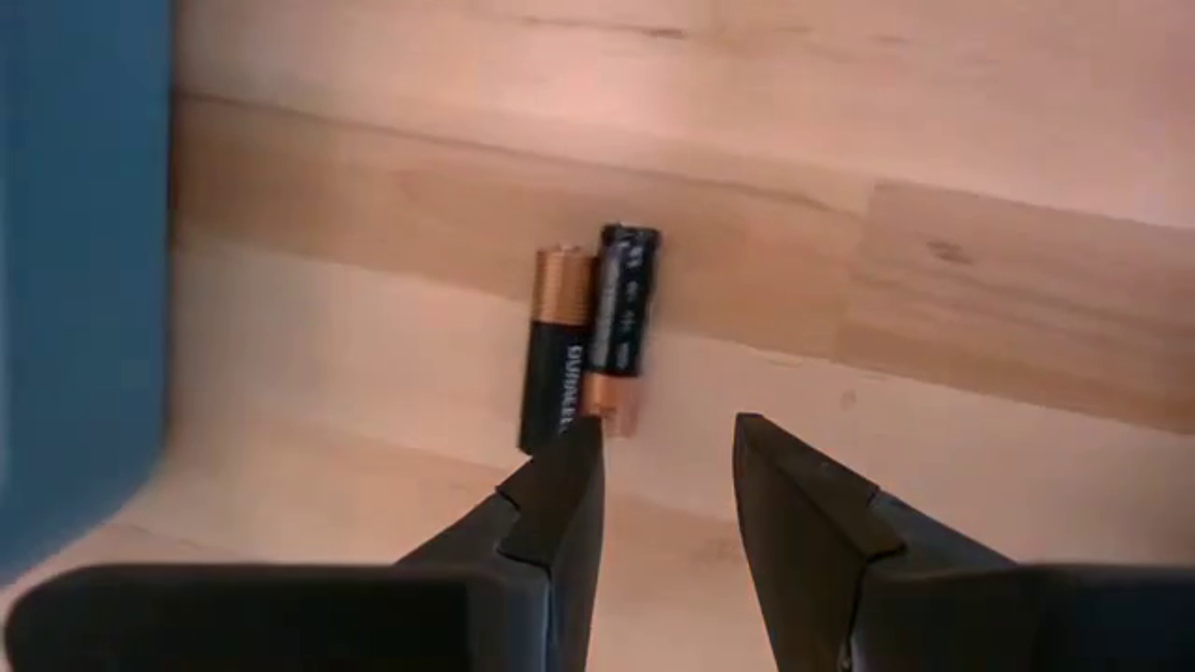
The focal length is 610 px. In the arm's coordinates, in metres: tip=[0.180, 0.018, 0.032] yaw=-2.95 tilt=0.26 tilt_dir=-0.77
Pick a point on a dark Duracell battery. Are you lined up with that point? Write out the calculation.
Dark Duracell battery: pixel (557, 346)
Where the gripper would land: (673, 397)
Offset right in the picture ≈ -0.026 m
Offset up in the picture ≈ 0.013 m
Picture right, in the arm's axes = (cos(yaw), sin(yaw)) = (cos(-2.95), sin(-2.95)) = (-0.982, -0.190)
Picture up, in the arm's axes = (-sin(yaw), cos(yaw)) = (0.190, -0.982)
Move = offset right · picture right + offset up · picture up = -0.026 · (-0.982, -0.190) + 0.013 · (0.190, -0.982) = (0.028, -0.008) m
Target = tip + move = (0.180, 0.018) + (0.028, -0.008) = (0.208, 0.010) m
Distance to move = √(0.028² + (-0.008)²) = 0.029 m
Lined up (within 0.02 m)? 0.029 ≥ 0.02, so no
